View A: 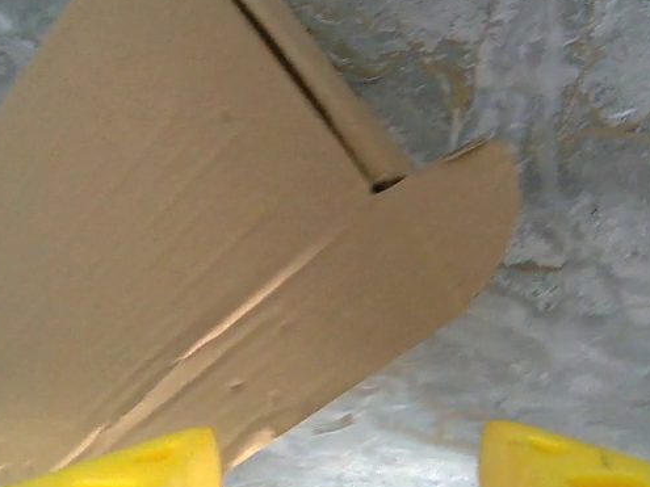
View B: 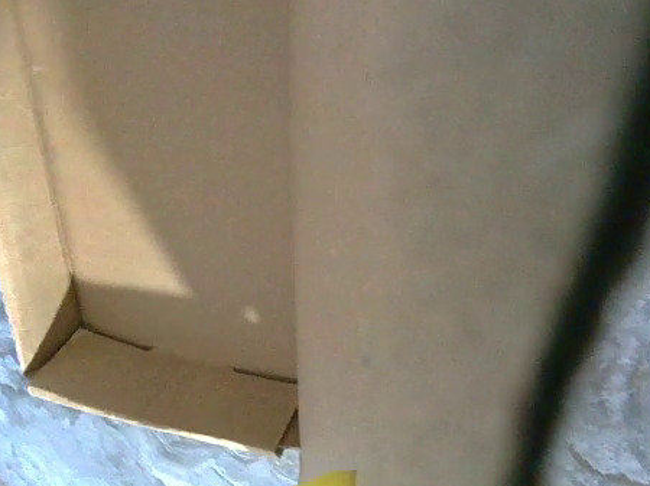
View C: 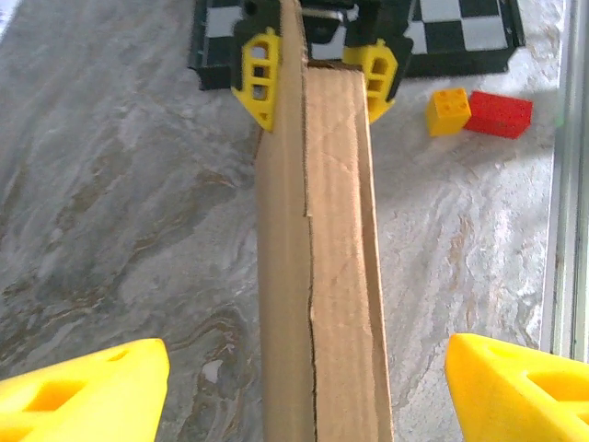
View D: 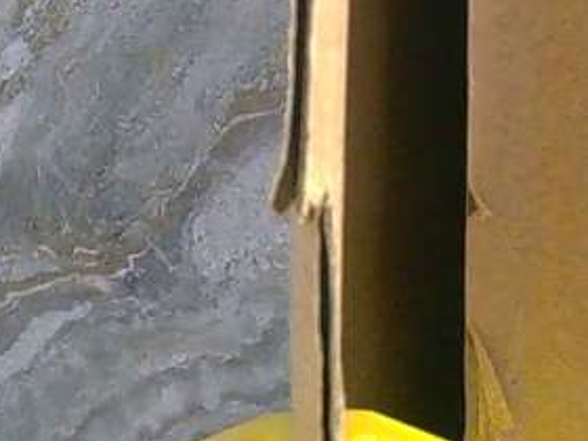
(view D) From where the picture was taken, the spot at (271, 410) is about 285 millimetres away.
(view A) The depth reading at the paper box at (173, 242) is 215 millimetres.
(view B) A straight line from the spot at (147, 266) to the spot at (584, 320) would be 240 millimetres long.
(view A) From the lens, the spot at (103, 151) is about 230 millimetres away.
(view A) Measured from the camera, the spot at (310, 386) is 191 millimetres away.
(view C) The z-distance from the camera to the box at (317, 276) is 172 millimetres.
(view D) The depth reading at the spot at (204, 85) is 298 millimetres.
